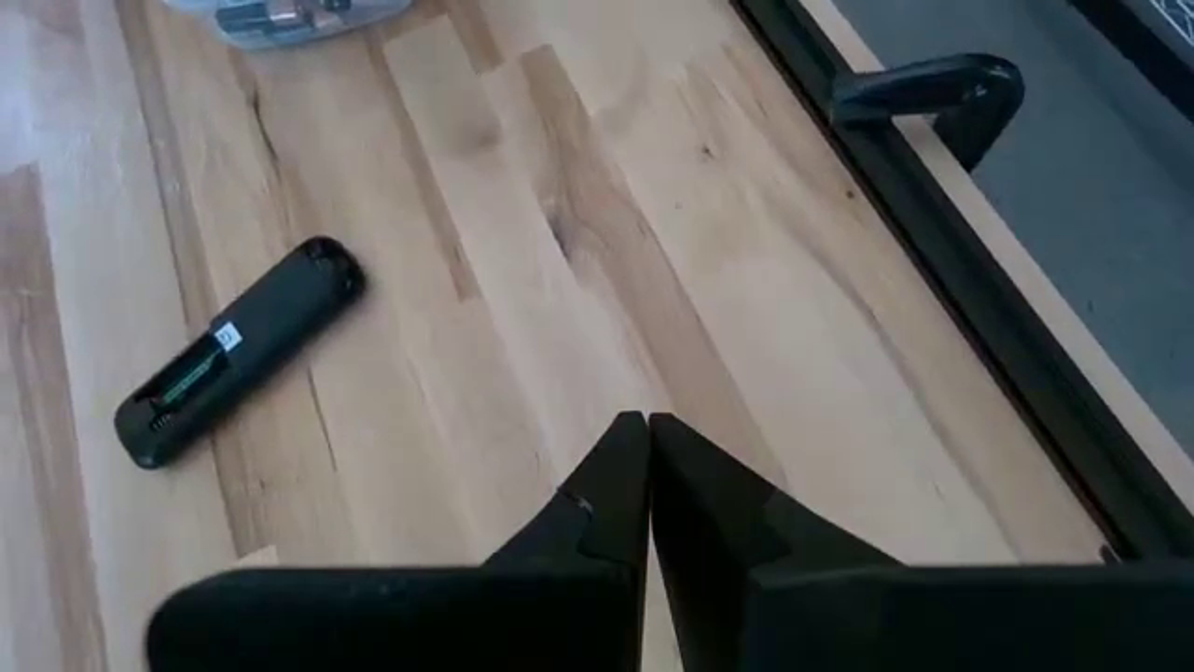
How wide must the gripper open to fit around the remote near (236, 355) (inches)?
Just about 1.5 inches.
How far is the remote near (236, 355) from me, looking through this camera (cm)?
Roughly 28.7 centimeters from the viewpoint.
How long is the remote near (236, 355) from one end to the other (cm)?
My estimate is 13.6 centimeters.
